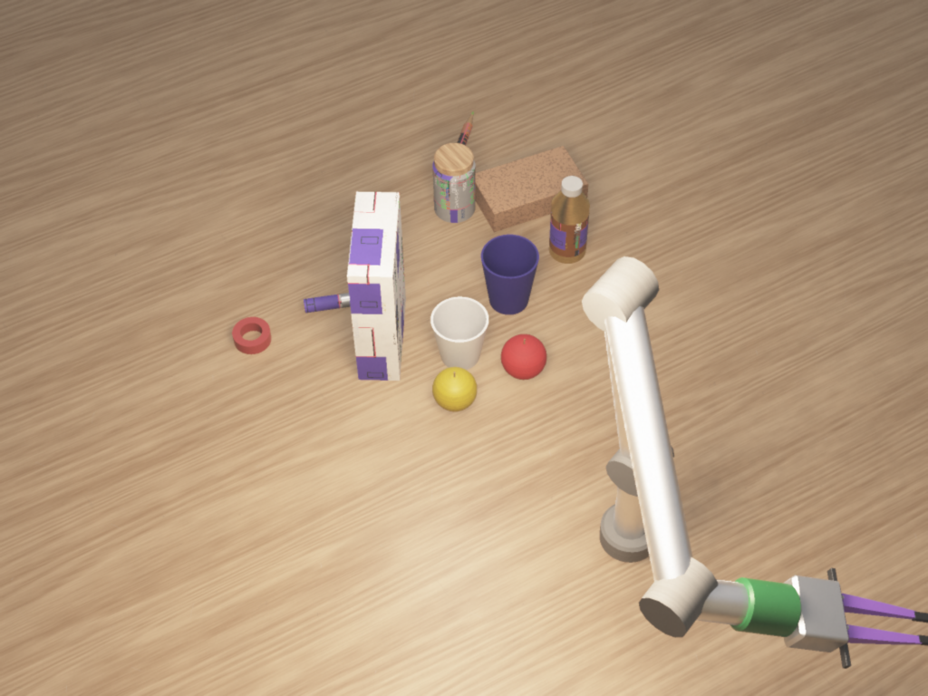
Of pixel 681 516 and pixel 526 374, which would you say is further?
pixel 526 374

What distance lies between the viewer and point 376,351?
2.062 meters

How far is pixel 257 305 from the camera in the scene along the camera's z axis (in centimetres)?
220.3

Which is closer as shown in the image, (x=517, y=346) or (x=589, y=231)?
(x=517, y=346)

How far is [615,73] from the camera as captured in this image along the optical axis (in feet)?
8.211

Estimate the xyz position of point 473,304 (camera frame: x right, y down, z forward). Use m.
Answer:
(0.013, -0.062, 2.102)

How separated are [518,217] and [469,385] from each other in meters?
0.352

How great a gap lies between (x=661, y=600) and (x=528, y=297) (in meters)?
0.750

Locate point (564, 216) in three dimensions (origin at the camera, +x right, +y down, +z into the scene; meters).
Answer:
(0.146, -0.192, 2.168)

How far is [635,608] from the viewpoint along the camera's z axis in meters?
1.895

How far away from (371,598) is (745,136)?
1011 millimetres

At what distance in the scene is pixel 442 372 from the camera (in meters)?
2.059

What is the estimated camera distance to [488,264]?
7.110ft

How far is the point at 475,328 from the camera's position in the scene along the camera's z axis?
2129 millimetres

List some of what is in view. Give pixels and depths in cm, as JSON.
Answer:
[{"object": "bottle", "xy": [569, 222], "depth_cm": 217.5}]

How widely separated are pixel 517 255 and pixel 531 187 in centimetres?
16.0

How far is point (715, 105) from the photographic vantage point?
2.454 m

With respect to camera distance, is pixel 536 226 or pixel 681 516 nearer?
pixel 681 516
